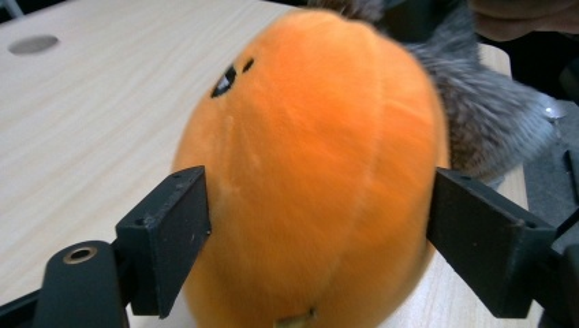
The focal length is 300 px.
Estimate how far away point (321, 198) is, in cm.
8.9
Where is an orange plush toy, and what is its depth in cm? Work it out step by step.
Pixel: (314, 137)
Endpoints: (206, 169), (434, 169)
Size in the image = 434 - 206 = 228 px
Actual size: about 7.0 cm
Depth = focal length * actual size / size in the image = 300 * 7.0 / 228 = 9.2 cm
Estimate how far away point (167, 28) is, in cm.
37.9
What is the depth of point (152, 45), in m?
0.347
